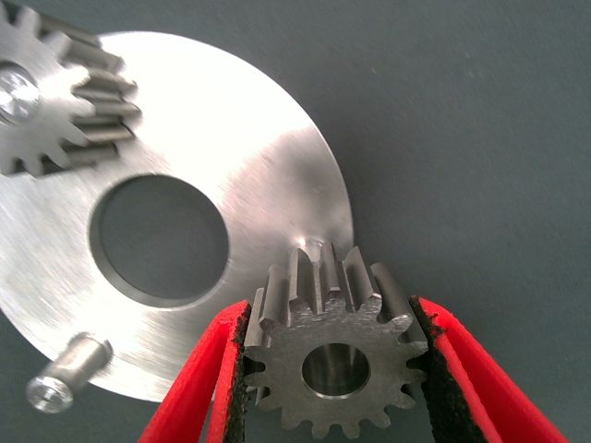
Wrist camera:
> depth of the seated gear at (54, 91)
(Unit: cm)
Looking through the camera, the seated gear at (54, 91) is about 8.8 cm away.
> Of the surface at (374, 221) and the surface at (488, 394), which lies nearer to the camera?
In the depth comparison of the surface at (374, 221) and the surface at (488, 394), the closer one is the surface at (488, 394).
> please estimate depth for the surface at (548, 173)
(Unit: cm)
In this image, the depth of the surface at (548, 173) is roughly 12.7 cm.
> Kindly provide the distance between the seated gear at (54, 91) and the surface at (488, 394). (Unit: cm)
The straight-line distance between the seated gear at (54, 91) and the surface at (488, 394) is 11.9 cm.
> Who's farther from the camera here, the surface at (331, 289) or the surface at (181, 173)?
Of the pair the surface at (331, 289) and the surface at (181, 173), the one farther out is the surface at (181, 173).
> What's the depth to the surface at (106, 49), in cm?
In camera coordinates, the surface at (106, 49) has a depth of 10.9 cm.
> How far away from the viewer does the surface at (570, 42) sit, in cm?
The surface at (570, 42) is at a depth of 11.6 cm.
